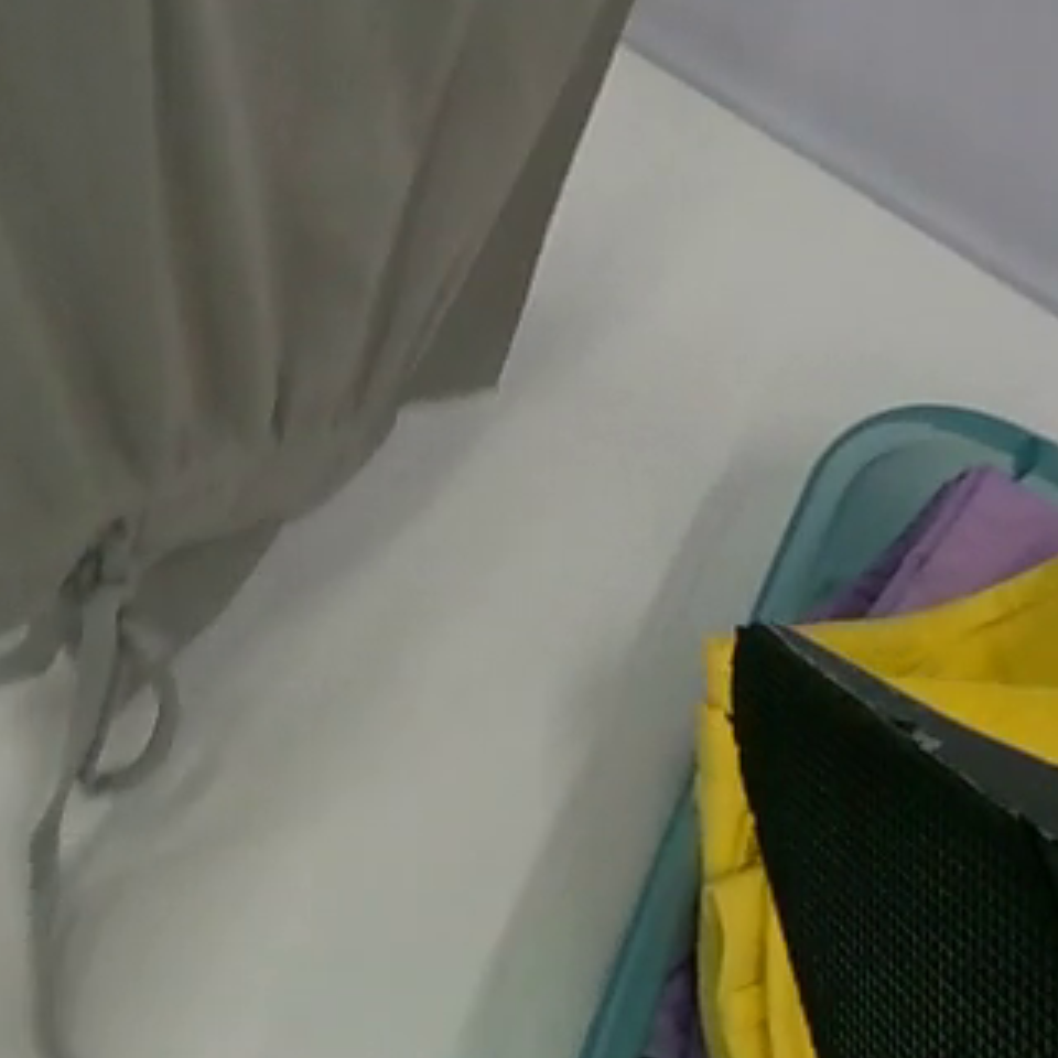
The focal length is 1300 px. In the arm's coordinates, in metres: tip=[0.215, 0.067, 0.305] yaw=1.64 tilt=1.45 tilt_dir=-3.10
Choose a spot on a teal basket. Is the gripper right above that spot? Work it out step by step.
Teal basket: at (897, 457)
Spot straight below the gripper: (110, 1055)
Error right in the image ≈ 0.263 m
Error up in the image ≈ 0.202 m
Image right, in the arm's axes = (cos(yaw), sin(yaw)) = (cos(1.64), sin(1.64)) = (-0.069, 0.998)
Image up, in the arm's axes = (-sin(yaw), cos(yaw)) = (-0.998, -0.069)
Move = error right × image right + error up × image up = 0.263 × (-0.069, 0.998) + 0.202 × (-0.998, -0.069) = (-0.220, 0.249) m
New position = tip + move = (0.215, 0.067) + (-0.220, 0.249) = (-0.005, 0.316) m
Distance to move = √((-0.220)² + 0.249²) = 0.332 m
Lined up (within 0.02 m)? 0.332 ≥ 0.02, so no
